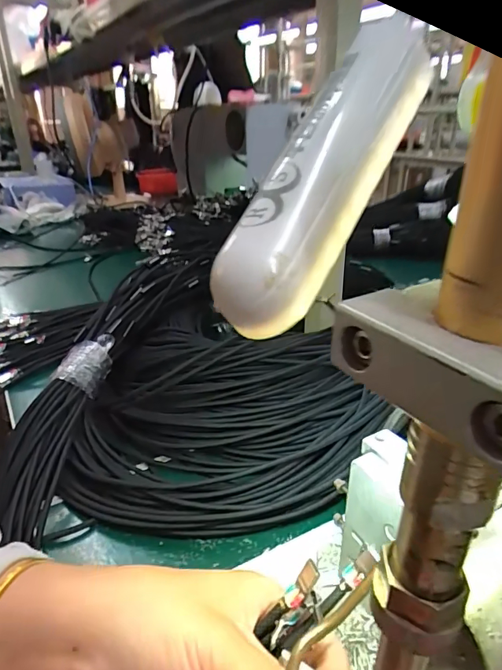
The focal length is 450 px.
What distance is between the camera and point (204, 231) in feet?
2.766

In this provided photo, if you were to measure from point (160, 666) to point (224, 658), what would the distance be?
22 mm

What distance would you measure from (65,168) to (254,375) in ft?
6.125

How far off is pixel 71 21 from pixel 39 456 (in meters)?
1.128

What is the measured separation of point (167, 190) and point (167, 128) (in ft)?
1.188

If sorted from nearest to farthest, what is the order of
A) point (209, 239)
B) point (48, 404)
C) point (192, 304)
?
point (48, 404)
point (192, 304)
point (209, 239)

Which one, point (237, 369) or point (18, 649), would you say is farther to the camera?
point (237, 369)

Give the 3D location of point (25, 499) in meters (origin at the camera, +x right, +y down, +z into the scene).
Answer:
(-0.155, 0.113, 0.308)

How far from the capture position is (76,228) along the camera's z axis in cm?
128.0

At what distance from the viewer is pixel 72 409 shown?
1.157 feet

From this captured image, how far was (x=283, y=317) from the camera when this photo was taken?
94 millimetres

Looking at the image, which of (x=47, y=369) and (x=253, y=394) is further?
(x=47, y=369)

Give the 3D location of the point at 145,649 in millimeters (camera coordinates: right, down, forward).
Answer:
(-36, 108, 155)

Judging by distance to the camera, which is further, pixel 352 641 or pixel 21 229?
pixel 21 229

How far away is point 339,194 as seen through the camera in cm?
9.8

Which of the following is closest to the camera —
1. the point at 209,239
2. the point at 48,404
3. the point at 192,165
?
the point at 48,404

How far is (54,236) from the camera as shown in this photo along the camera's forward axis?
128.7 cm

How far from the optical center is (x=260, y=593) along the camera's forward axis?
0.614 ft

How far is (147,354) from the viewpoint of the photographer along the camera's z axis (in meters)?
0.398

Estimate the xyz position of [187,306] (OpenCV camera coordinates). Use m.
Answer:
(-0.065, -0.029, 0.461)

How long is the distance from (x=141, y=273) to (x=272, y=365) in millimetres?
181

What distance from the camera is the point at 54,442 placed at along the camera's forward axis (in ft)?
1.075
